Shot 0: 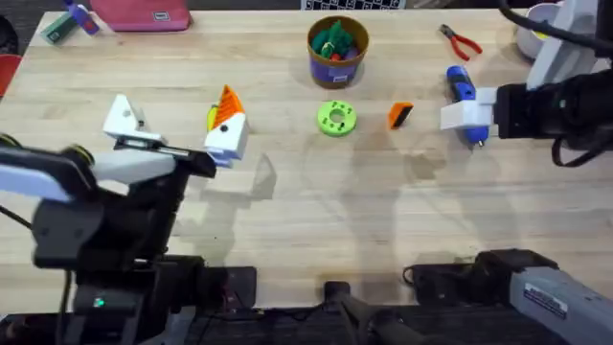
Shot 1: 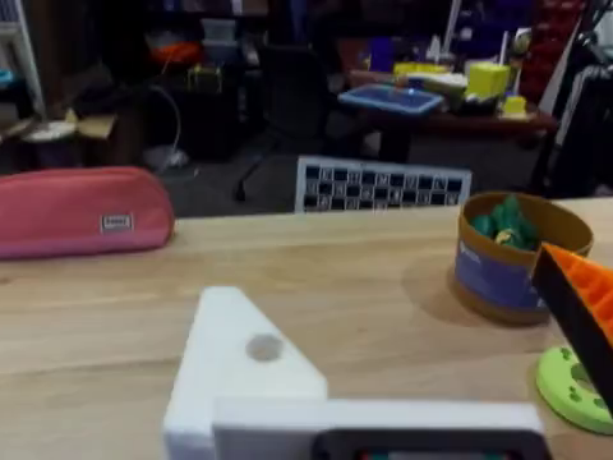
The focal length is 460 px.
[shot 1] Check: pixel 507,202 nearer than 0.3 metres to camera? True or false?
false

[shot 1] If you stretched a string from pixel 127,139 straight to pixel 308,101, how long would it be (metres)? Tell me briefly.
1.56 metres

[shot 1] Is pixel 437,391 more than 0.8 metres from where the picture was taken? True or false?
false

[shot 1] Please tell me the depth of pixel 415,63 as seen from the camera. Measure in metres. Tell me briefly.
The camera is 2.11 metres from pixel 415,63.

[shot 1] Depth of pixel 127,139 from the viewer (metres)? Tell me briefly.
3.19 metres, roughly.

